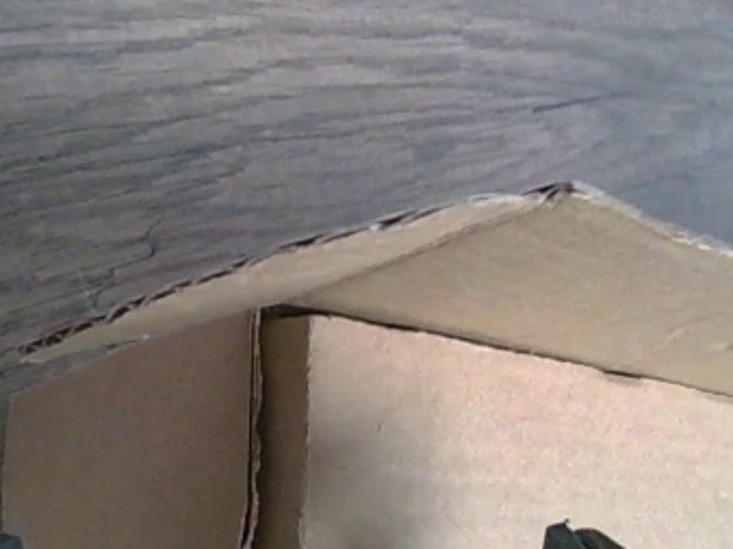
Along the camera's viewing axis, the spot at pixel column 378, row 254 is 8.4cm out.
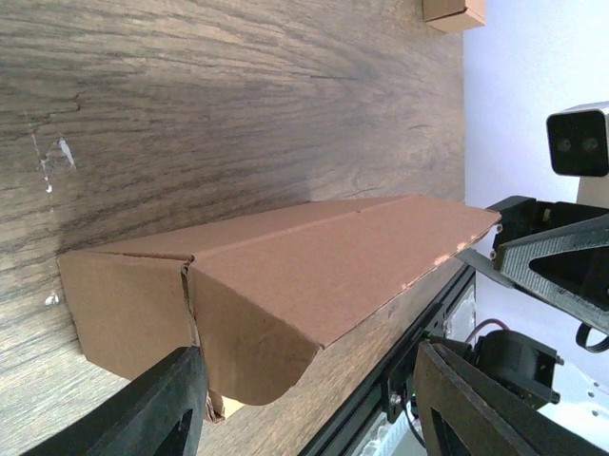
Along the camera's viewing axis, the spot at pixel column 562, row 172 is 24.6cm out.
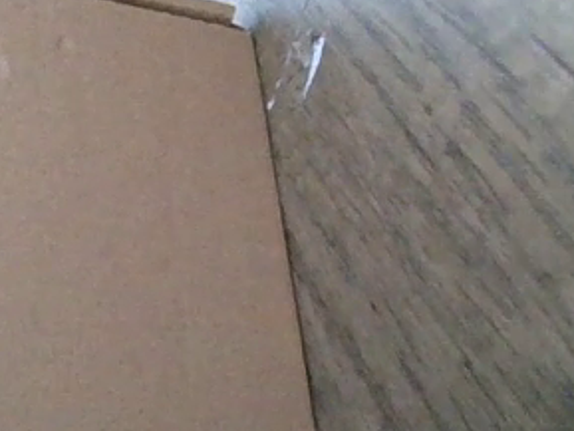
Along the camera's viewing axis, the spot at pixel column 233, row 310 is 13.0cm out.
